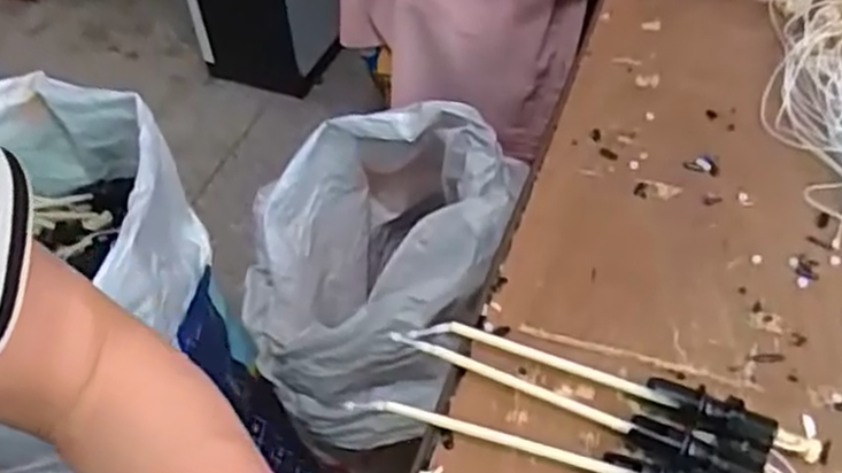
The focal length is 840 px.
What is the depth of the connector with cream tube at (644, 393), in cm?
46.3
